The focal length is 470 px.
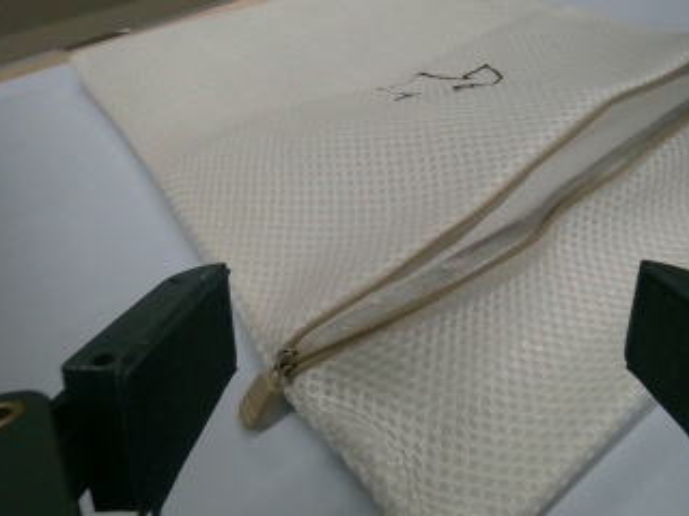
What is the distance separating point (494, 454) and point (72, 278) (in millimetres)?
173

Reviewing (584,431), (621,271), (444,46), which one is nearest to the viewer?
(584,431)

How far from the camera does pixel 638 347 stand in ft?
0.284

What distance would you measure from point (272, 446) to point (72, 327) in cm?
9.4

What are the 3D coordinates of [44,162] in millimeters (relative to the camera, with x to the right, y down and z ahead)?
(-161, -52, 263)

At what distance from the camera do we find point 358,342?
143 millimetres

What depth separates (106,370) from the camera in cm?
6.4

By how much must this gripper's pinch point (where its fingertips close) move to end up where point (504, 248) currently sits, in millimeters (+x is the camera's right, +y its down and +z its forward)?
(39, -11, 49)

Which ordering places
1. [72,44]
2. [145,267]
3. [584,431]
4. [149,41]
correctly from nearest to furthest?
[584,431], [145,267], [149,41], [72,44]

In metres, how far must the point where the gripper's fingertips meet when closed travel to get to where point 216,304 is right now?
0.048

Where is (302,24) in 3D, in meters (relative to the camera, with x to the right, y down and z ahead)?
(-0.030, -0.173, 0.348)

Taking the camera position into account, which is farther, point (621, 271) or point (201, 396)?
point (621, 271)

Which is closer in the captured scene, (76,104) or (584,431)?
(584,431)

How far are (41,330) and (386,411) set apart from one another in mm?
132

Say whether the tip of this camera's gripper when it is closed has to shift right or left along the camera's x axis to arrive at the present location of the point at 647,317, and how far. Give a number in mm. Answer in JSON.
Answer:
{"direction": "right", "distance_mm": 39}

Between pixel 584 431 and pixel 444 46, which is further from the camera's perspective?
pixel 444 46

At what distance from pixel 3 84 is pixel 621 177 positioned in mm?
397

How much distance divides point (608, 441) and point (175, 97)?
28.8 centimetres

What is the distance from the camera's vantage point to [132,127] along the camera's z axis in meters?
0.276

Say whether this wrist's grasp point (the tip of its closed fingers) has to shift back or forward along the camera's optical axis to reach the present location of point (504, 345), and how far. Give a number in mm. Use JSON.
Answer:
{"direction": "forward", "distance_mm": 32}

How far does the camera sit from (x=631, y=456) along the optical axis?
0.119m

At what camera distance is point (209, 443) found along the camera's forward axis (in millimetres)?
140

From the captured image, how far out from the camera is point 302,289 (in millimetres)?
162

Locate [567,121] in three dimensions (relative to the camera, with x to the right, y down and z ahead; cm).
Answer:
(8.2, -5.0, 16.6)

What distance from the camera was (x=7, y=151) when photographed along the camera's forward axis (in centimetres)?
27.5

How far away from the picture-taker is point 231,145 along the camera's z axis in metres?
0.237

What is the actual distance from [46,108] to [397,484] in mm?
315
